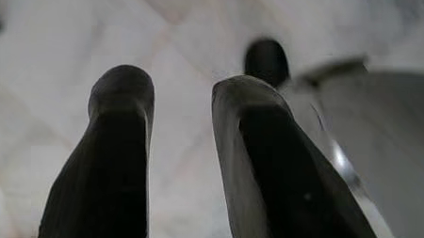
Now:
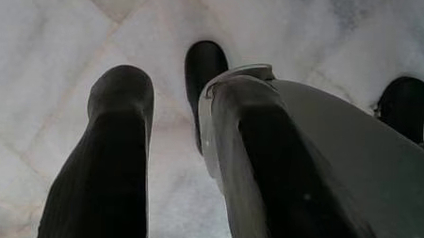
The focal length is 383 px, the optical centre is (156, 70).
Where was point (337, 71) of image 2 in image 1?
[401, 64]
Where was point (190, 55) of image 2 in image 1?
[248, 54]
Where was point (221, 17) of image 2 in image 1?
[279, 14]
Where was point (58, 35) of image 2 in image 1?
[116, 38]
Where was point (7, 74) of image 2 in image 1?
[67, 79]
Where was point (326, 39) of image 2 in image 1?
[388, 32]
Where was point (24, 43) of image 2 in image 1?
[83, 48]
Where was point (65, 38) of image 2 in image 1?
[123, 41]
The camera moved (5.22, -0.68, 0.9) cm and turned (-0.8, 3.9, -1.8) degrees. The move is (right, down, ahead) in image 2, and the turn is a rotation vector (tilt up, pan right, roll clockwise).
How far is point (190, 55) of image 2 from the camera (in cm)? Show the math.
Same point in image 1: (248, 54)
Lens distortion: small
With the camera's turn undone = (248, 54) rotated by (0.8, -3.9, 1.8) degrees = (221, 51)
Disparity in x = 221 - 190 = 31 px
Pixels from centre = 221 - 156 = 65 px
Depth = (focal length * move right - pixels from centre * move ahead) / disparity = (383 * 5.22 - 65 * 0.9) / 31 = (1999.26 - 58.5) / 31 = 1940.76 / 31 = 62.6 cm
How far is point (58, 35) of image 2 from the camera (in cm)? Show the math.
Same point in image 1: (116, 38)
Lens distortion: small
With the camera's turn undone = (116, 38) rotated by (0.8, -3.9, 1.8) degrees = (90, 31)
Disparity in x = 90 - 58 = 32 px
Pixels from centre = 90 - 156 = -66 px
Depth = (focal length * move right - pixels from centre * move ahead) / disparity = (383 * 5.22 - (-66) * 0.9) / 32 = (1999.26 - (-59.4)) / 32 = 2058.66 / 32 = 64.3 cm
